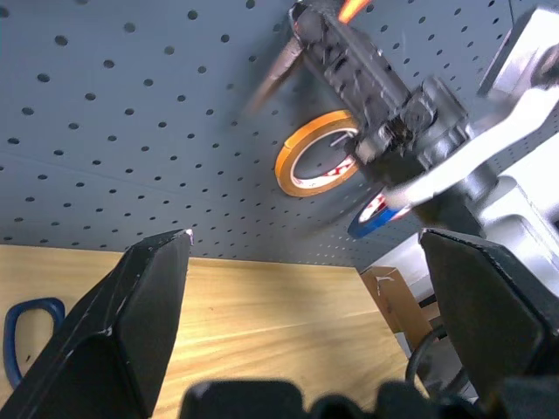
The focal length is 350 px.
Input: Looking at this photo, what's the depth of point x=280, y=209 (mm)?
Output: Depth: 391 millimeters.
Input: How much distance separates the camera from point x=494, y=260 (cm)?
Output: About 7.5 centimeters from the camera.
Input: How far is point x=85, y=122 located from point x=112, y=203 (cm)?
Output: I'd say 8.6 centimeters.
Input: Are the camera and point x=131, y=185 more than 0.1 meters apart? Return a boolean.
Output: True
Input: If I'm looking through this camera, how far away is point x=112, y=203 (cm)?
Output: Depth: 28.4 centimeters.
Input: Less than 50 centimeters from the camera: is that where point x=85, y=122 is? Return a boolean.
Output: True
